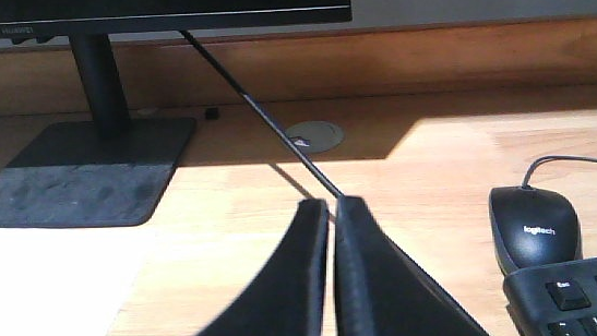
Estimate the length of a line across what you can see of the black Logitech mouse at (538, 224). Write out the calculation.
Real size ≈ 6.0 cm
Edges: (492, 232), (576, 218)
Apparent size = √((576 - 492)² + (232 - 218)²) = 85 px
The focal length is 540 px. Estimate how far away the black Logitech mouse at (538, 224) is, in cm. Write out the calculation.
Distance = focal length × real size / apparent size = 540 × 6.0 / 85 = 38.1 cm
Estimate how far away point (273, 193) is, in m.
0.49
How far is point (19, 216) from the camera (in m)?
0.48
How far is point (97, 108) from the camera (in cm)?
57.4
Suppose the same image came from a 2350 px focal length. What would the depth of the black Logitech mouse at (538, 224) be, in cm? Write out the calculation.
Distance = focal length × real size / apparent size = 2350 × 6.0 / 85 = 165.9 cm
